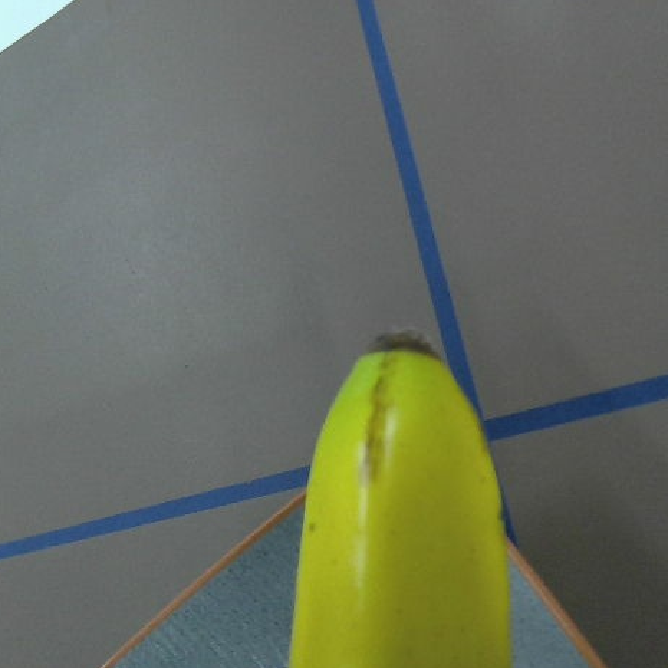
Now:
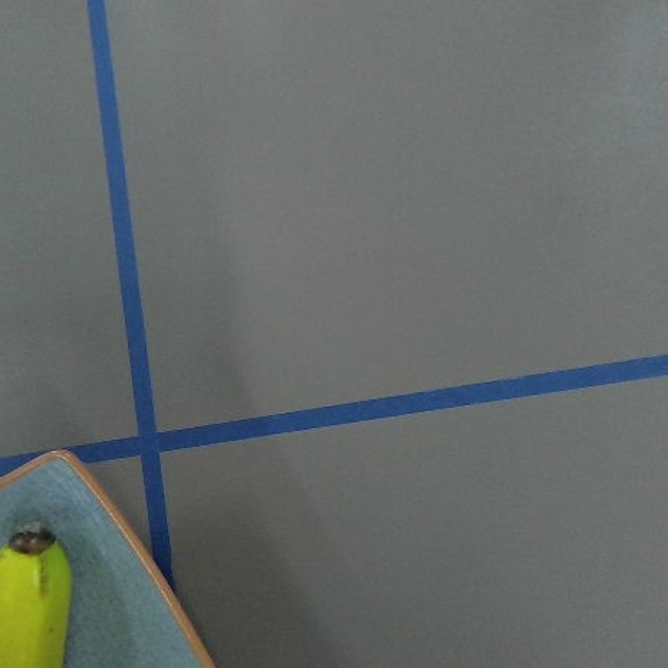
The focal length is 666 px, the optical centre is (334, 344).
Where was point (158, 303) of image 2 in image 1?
[470, 285]
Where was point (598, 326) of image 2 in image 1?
out of view
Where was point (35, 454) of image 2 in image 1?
hidden
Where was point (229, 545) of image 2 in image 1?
[586, 543]
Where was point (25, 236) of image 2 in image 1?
[332, 245]
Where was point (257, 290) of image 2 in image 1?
[580, 251]
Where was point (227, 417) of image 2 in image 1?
[564, 395]
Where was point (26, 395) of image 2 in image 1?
hidden
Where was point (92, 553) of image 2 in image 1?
hidden
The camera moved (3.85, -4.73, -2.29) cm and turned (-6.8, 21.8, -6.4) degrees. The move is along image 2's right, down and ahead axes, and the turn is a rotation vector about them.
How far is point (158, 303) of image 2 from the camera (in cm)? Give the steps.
In image 1: (470, 285)
Lens distortion: small
Corrected for the turn = (470, 285) rotated by (6.8, -21.8, 6.4) degrees = (224, 205)
Shift in y = 205 - 303 = -98 px
Pixels from centre = 205 - 344 = -139 px
Depth = (focal length * move down - pixels from centre * move ahead) / shift = (666 * (-4.73) - (-139) * (-2.29)) / (-98) = (-3150.18 - 318.31) / (-98) = -3468.49 / (-98) = 35.4 cm
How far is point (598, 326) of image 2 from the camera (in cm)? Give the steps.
In image 1: out of view, so can't triangulate
Depth by eye: about 33.2 cm
